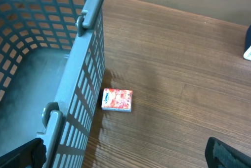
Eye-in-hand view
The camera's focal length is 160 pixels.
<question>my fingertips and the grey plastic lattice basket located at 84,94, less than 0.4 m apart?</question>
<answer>Yep</answer>
